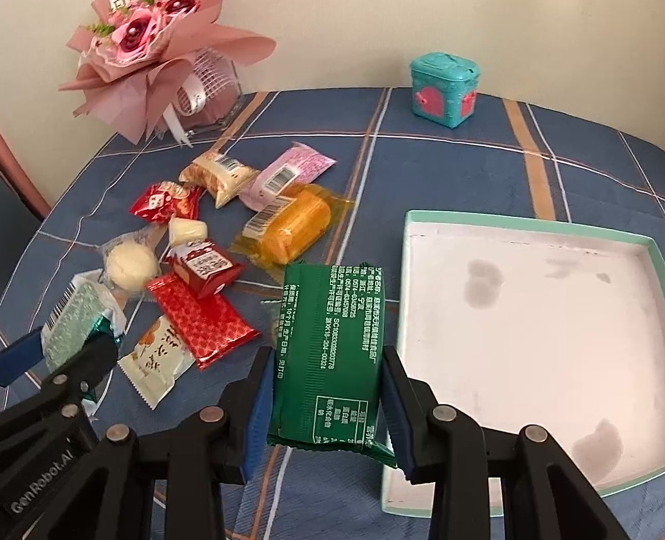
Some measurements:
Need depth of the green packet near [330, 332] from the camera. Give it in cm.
roughly 11.2cm
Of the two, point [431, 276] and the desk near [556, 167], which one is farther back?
the desk near [556, 167]
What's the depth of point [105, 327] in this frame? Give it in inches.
roughly 4.9in
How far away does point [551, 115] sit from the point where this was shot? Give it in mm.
roughly 376mm
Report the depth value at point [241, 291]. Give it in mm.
roughly 279mm
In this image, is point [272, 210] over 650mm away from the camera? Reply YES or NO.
NO
